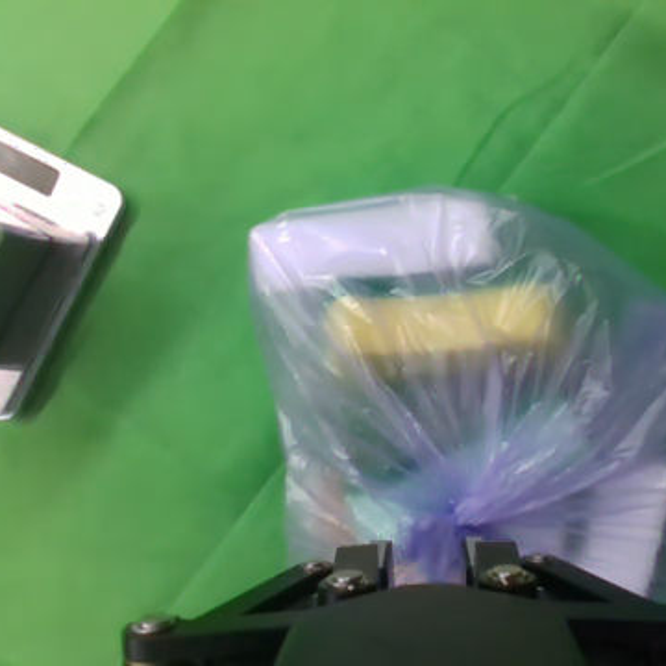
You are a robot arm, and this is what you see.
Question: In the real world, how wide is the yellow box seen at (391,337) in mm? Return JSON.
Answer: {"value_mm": 28}

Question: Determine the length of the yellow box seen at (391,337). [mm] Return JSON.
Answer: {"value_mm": 85}

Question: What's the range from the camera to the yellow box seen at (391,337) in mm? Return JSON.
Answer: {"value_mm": 321}

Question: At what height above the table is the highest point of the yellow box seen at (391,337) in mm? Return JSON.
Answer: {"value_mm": 106}

